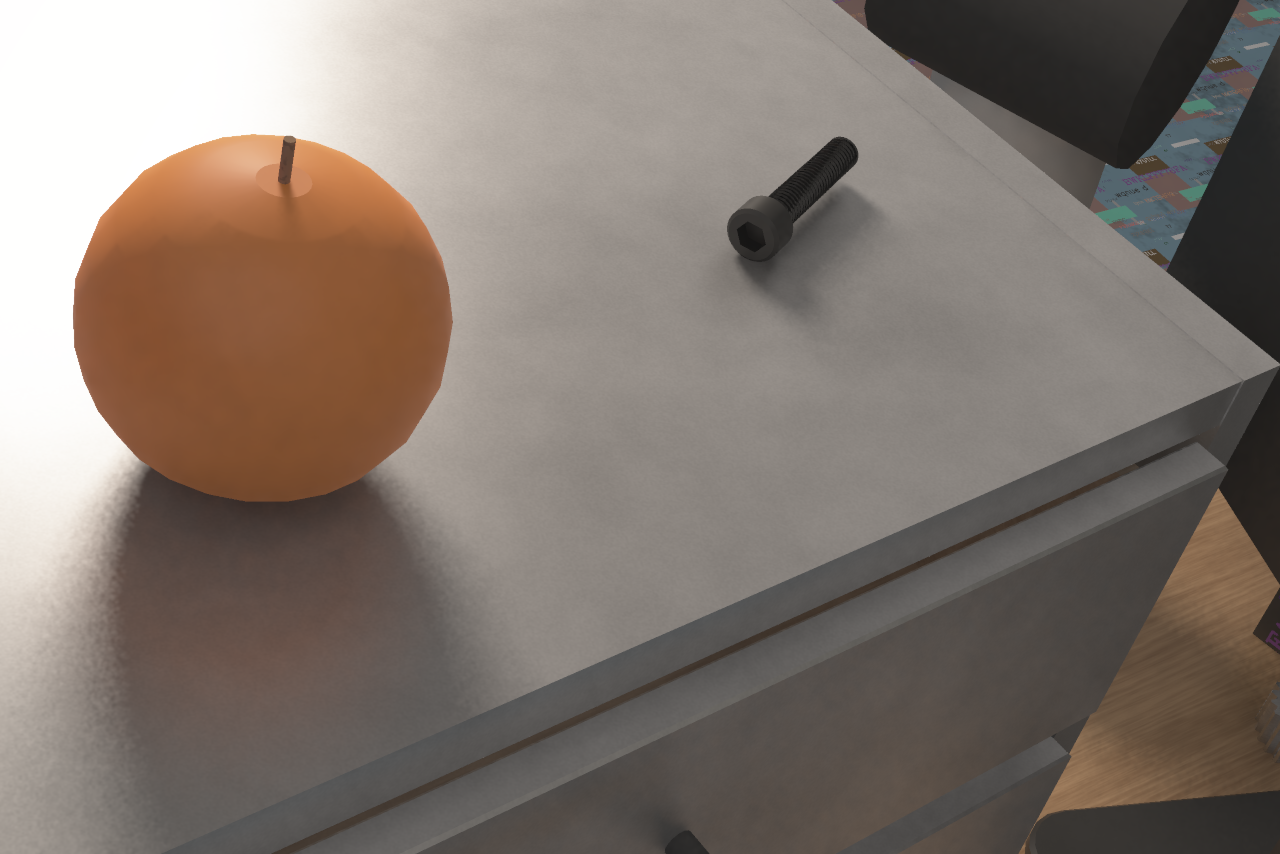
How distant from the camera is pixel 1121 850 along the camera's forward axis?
3.139 ft

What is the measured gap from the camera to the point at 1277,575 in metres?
0.909

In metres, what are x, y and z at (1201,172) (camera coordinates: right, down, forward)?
(0.847, -0.384, 3.274)

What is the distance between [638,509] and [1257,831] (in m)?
0.586

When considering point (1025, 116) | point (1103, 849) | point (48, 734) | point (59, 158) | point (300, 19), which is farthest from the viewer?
point (1103, 849)

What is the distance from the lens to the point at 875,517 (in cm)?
51.1

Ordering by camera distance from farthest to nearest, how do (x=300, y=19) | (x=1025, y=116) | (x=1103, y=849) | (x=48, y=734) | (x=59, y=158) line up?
(x=1103, y=849) → (x=1025, y=116) → (x=300, y=19) → (x=59, y=158) → (x=48, y=734)

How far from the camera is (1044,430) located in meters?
0.550

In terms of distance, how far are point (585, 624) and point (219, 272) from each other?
0.359 ft

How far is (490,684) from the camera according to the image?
44.6 centimetres

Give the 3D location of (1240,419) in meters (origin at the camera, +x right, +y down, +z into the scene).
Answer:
(0.166, -0.002, 0.602)

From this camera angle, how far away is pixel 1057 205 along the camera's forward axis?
0.629 meters

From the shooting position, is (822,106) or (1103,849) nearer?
(822,106)

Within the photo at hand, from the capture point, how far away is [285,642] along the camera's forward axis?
0.442 m

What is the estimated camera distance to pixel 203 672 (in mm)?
432

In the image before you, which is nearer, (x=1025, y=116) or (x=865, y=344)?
(x=865, y=344)

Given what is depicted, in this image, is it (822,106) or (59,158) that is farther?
(822,106)

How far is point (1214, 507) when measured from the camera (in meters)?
1.167

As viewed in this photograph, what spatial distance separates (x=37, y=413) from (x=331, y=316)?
89 mm

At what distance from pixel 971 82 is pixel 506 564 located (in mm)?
413

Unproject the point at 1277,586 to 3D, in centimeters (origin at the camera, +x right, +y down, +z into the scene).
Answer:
(33.2, 8.3, 113.0)

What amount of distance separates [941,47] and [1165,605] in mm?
401

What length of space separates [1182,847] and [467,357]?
0.565m
